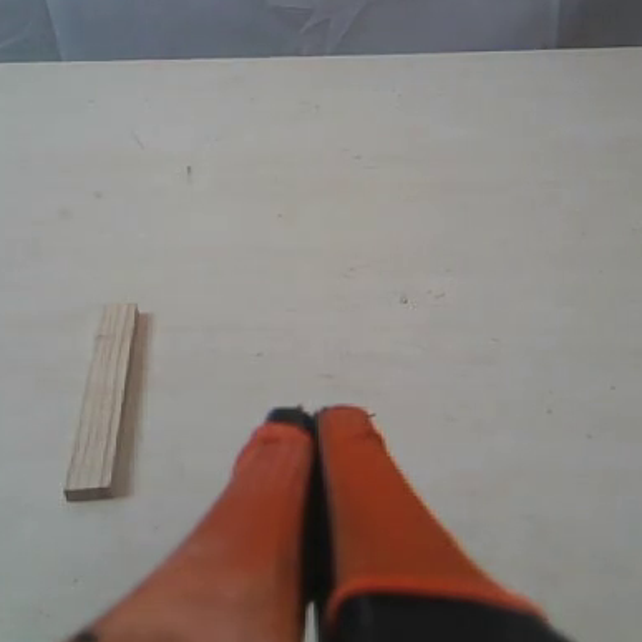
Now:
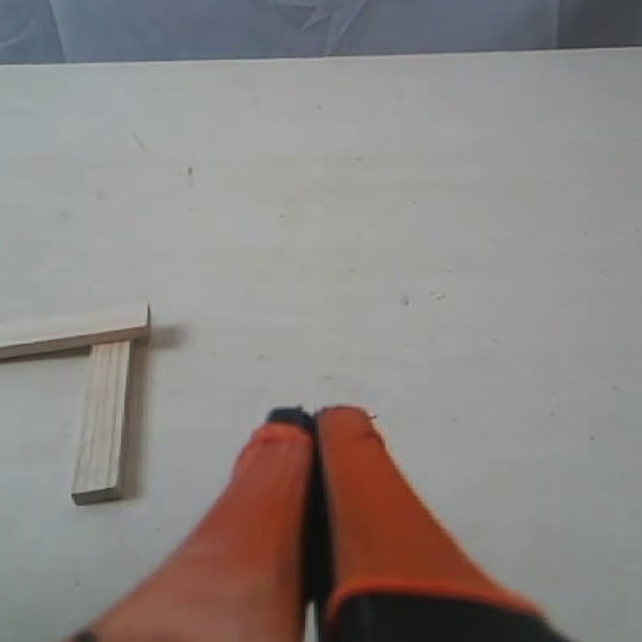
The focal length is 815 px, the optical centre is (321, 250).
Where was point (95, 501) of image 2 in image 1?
[87, 498]
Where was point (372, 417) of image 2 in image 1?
[371, 416]
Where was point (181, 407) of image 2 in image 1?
[178, 405]
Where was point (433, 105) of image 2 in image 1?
[432, 104]
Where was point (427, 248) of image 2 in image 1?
[426, 246]
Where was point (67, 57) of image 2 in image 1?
[63, 56]
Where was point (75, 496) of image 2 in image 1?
[67, 493]
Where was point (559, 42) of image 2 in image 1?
[559, 43]
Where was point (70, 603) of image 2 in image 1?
[64, 602]
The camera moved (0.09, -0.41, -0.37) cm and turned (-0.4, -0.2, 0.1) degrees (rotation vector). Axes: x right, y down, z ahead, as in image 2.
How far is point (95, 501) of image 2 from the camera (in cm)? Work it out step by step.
Match in image 1: (87, 498)
Lens distortion: small
Corrected for the turn = (87, 498) rotated by (0.4, 0.2, -0.1) degrees = (91, 492)
Disparity in y = 492 - 501 = -9 px, too small to triangulate
Estimated depth ≈ 32.5 cm
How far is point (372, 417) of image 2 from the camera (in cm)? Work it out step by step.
Match in image 1: (371, 416)
Lens distortion: small
Corrected for the turn = (371, 416) rotated by (0.4, 0.2, -0.1) degrees = (374, 410)
Disparity in y = 410 - 417 = -7 px, too small to triangulate
Estimated depth ≈ 35.7 cm
